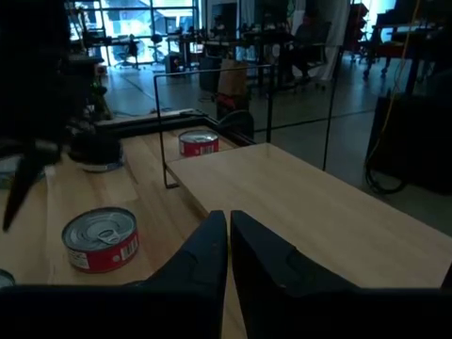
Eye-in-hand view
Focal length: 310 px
Operator: For a straight-on approach to the red-labelled tin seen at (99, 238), what lateral and vertical repositioning does the gripper need first, in centimeters? A rough figure will do.
Robot: left 12, down 13
Operator: Tell me the along-axis distance from the gripper's tips to the red-labelled tin. Give it in centimeters. A rough figure will do. Just the number.
Robot: 20
